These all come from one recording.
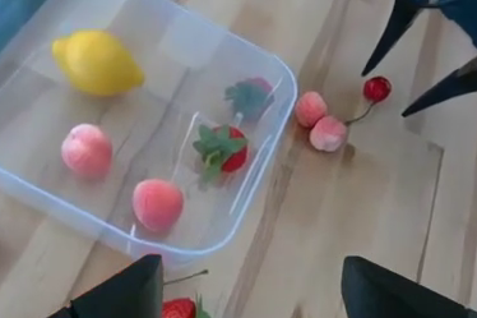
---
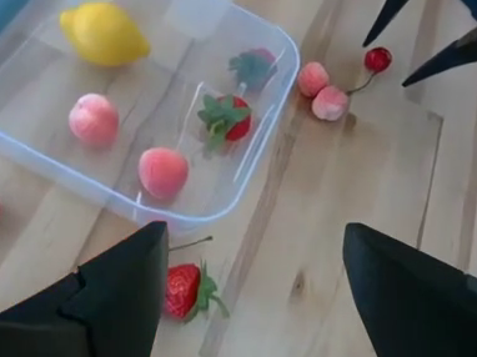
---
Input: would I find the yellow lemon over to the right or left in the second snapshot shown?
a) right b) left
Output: b
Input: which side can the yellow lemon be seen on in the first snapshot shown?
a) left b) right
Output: a
